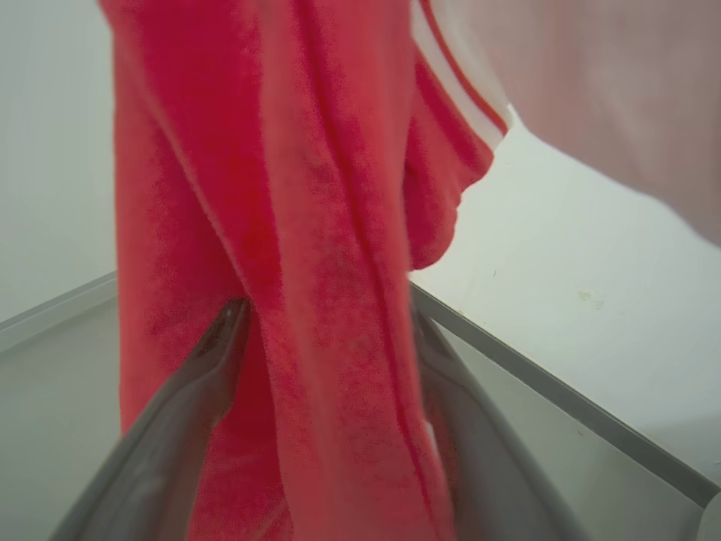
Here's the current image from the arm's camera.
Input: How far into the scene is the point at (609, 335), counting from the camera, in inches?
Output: 19.4
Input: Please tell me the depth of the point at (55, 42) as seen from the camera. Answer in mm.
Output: 458
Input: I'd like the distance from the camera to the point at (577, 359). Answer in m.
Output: 0.539
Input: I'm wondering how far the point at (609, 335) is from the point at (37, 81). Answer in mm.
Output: 853
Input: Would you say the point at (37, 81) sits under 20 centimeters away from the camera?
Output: no
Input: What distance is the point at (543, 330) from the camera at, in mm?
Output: 560
